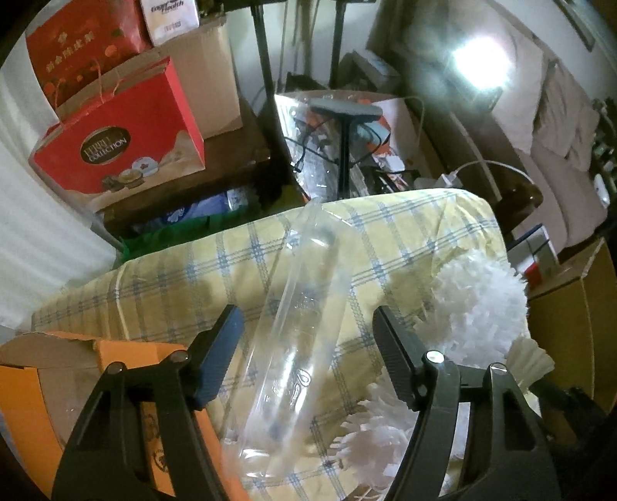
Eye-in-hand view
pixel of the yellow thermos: not in view
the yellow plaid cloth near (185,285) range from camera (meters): 0.172
